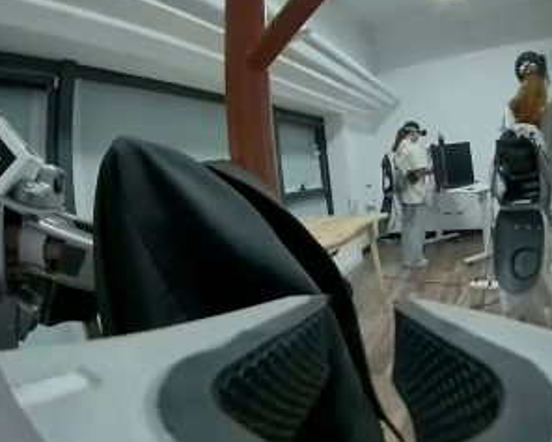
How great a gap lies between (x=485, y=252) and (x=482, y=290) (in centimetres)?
72.4

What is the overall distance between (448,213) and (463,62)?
7.230 ft

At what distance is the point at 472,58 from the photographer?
9.173ft

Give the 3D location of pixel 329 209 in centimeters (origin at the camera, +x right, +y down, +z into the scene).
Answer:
(67.0, -13.4, 358.1)

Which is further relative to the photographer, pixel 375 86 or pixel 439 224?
pixel 439 224

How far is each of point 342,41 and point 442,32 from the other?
1605mm

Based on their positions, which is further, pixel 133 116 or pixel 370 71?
pixel 370 71

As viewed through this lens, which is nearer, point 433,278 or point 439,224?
point 433,278

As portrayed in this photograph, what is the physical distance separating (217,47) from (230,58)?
194.1cm

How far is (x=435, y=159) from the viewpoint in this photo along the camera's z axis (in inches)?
95.62

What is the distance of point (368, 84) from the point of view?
2792 millimetres

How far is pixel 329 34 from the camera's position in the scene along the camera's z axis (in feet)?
9.36

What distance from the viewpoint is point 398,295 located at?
234.2cm

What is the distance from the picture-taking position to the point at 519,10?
7.141ft

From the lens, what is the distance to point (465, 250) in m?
2.88

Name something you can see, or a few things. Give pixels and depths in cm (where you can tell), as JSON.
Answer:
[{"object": "coat rack", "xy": [247, 8], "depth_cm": 17.2}, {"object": "garment", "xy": [183, 226]}]

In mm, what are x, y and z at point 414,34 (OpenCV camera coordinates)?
(1976, -2785, 3252)

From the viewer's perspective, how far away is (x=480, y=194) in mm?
2400
